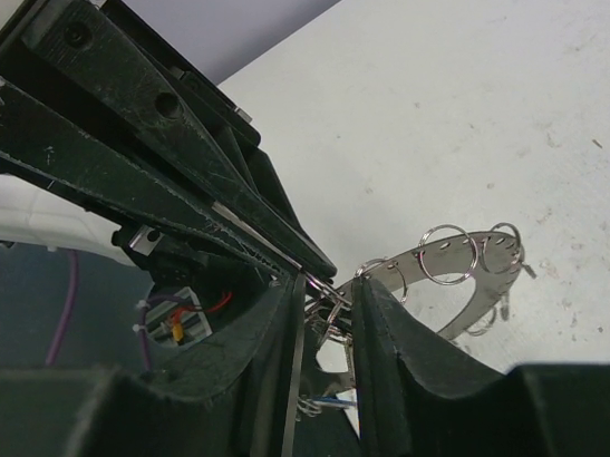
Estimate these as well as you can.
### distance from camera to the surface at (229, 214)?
Around 17.1 cm.

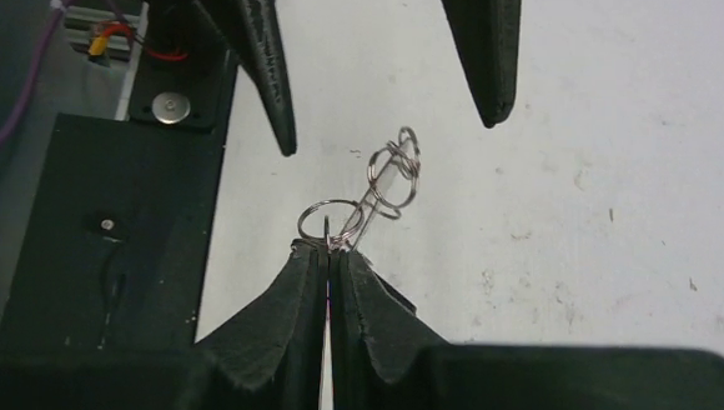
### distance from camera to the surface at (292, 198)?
Around 43.9 cm.

